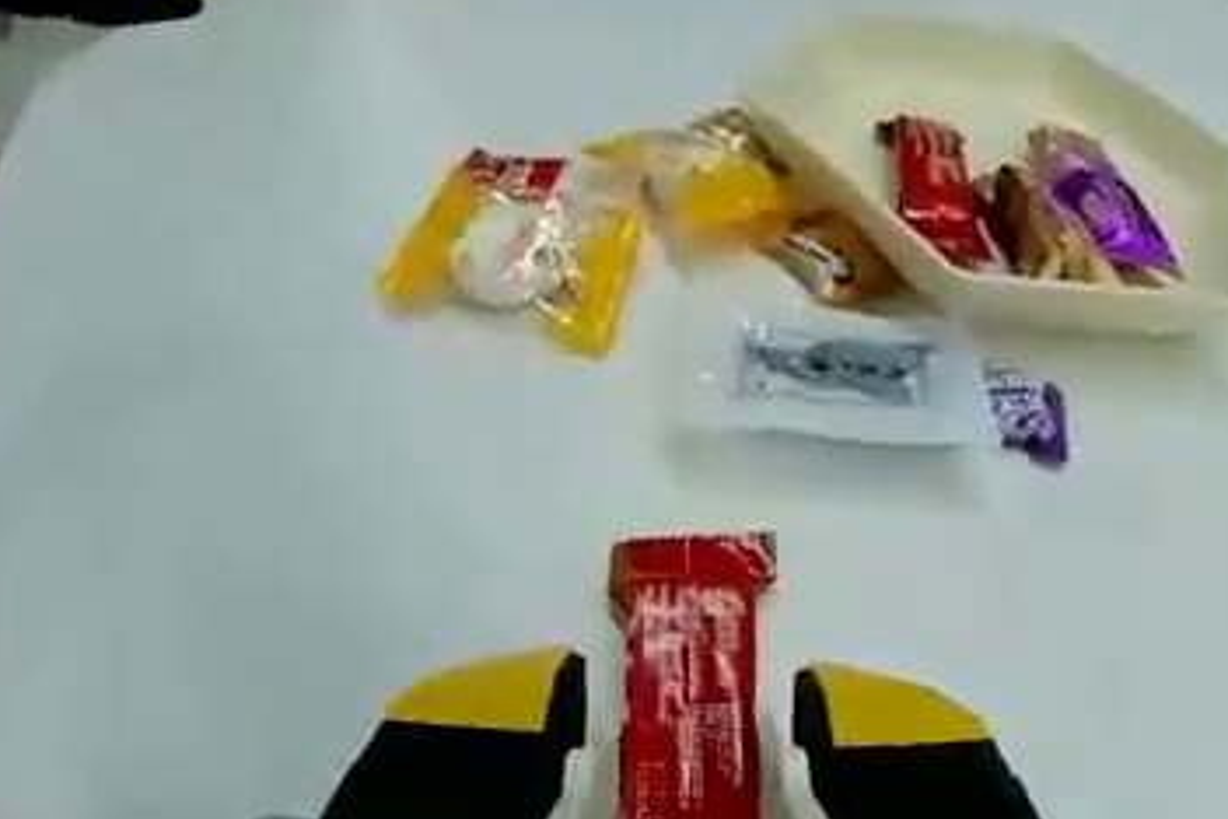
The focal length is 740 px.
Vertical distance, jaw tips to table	25 millimeters
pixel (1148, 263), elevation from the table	15 millimeters
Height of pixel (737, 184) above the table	19 millimeters
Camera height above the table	154 millimeters
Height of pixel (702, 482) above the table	0 millimeters
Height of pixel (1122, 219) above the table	22 millimeters
